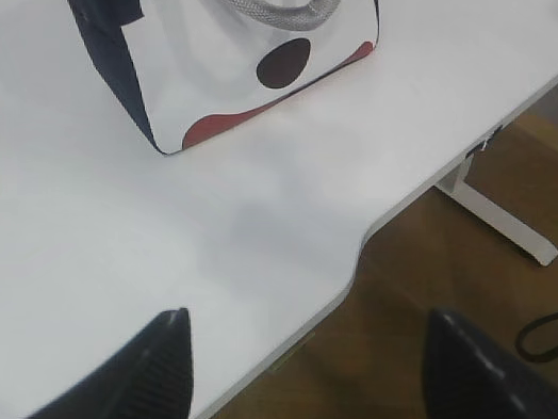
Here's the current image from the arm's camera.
Comparing the bag @ [224, 66] and the white table leg @ [501, 221], the more distant object is the white table leg.
The direct distance between the white table leg @ [501, 221] and point [338, 258] works out to one hundred two centimetres.
Measured from the camera, the brown floor @ [511, 311] is one hundred fourteen centimetres away.
Relative to the camera, point [131, 22] sits at a depth of thirty-two centimetres.
The distance from the camera to point [185, 231] is thirty-nine centimetres.
